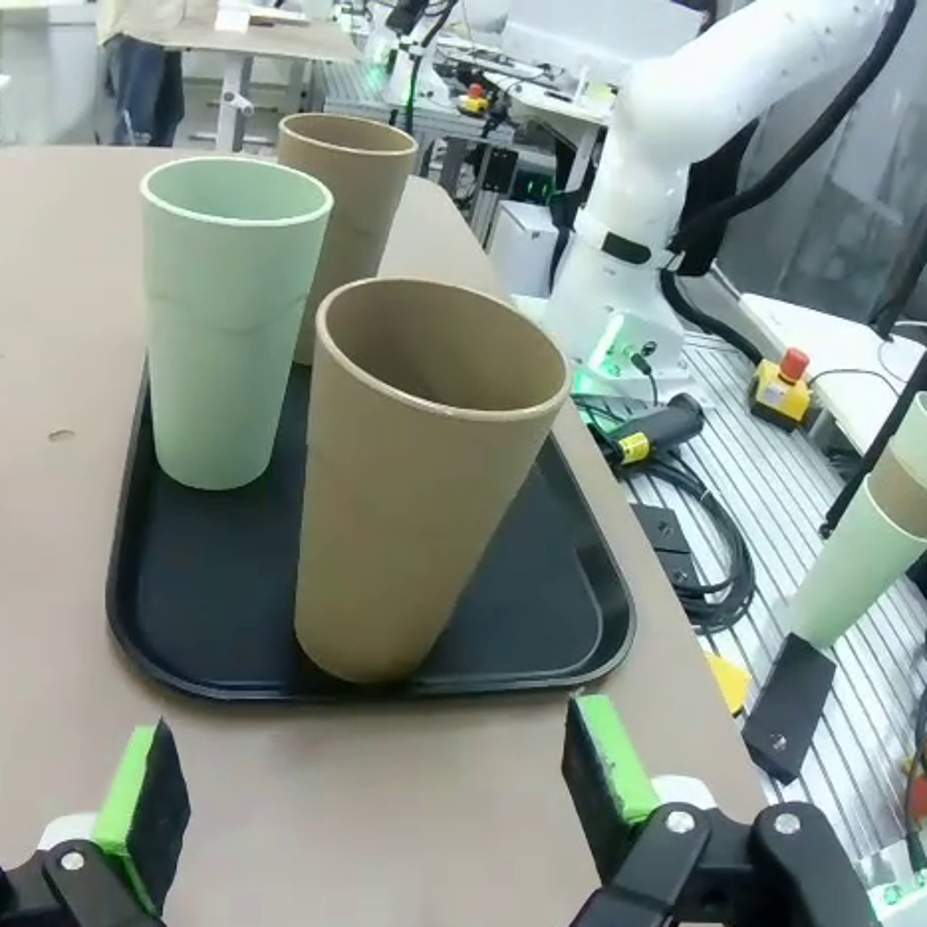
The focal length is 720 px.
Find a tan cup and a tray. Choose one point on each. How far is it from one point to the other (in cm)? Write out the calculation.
Tan cup: pixel (392, 477), depth ≈ 21.6 cm
Tray: pixel (201, 580), depth ≈ 33.4 cm
Offset in the image plane ≈ 10.2 cm
Depth offset = 33.4 - 21.6 = 11.8 cm
Total distance = √(offset in the image plane² + depth offset²) = √(10.2² + 11.8²) = 15.6 cm
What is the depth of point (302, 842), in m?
0.25
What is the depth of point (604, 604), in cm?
36.7
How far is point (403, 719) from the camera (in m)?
0.30
